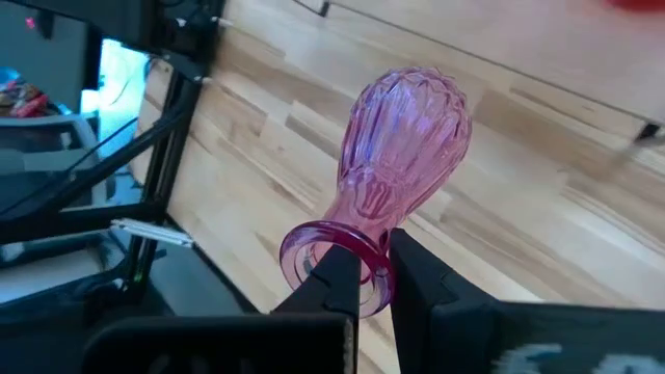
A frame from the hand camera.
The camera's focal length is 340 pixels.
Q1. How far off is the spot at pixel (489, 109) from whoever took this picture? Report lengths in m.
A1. Around 0.375 m.

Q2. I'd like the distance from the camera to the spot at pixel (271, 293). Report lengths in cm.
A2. It's roughly 58.2 cm from the lens.

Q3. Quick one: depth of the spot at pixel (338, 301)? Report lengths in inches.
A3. The camera is 2.5 in from the spot at pixel (338, 301).

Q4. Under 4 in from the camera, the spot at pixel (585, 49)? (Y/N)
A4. N.

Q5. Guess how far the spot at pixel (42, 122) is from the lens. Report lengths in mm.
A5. Depth: 1510 mm.

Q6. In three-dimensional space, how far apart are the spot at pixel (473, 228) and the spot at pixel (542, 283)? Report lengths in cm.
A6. Approximately 9.0 cm.

